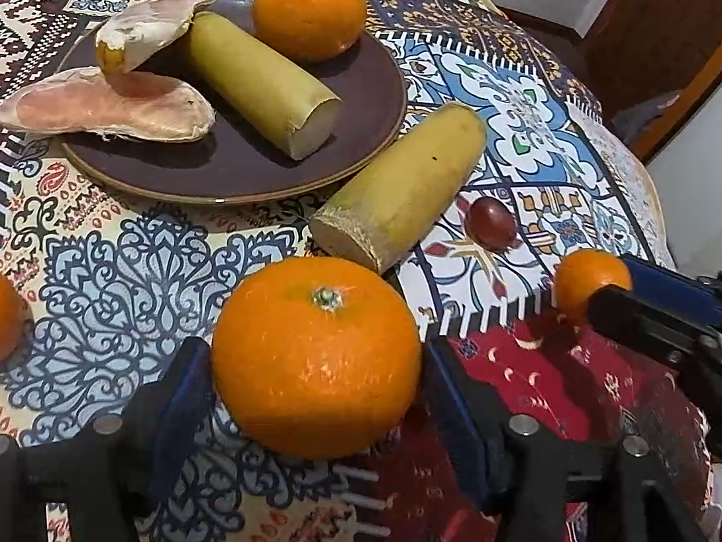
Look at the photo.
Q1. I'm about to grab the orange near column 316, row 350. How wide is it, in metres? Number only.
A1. 0.058

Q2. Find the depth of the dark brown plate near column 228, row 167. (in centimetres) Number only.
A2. 17.6

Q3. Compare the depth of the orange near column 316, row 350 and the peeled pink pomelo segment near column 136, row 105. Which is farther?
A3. peeled pink pomelo segment

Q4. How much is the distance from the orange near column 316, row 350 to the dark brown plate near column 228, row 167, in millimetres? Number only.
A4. 106

